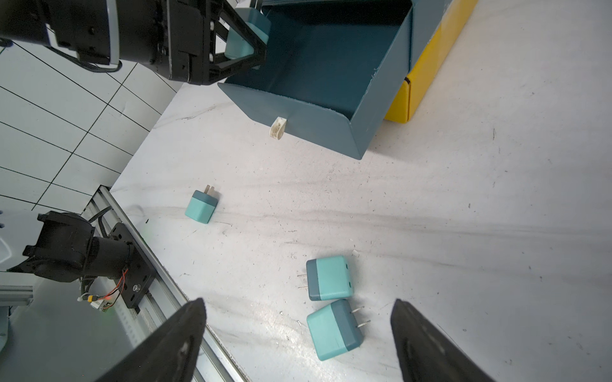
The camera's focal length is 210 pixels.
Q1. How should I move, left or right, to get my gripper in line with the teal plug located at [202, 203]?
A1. That's left.

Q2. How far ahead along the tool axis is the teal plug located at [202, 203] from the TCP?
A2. About 253 millimeters.

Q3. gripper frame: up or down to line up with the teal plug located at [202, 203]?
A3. It's down in the gripper's frame.

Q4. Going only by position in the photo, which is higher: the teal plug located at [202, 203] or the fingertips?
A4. In the photo, the teal plug located at [202, 203] appears higher than the fingertips.

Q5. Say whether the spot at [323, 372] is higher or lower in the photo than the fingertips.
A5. In the photo, the spot at [323, 372] appears lower than the fingertips.

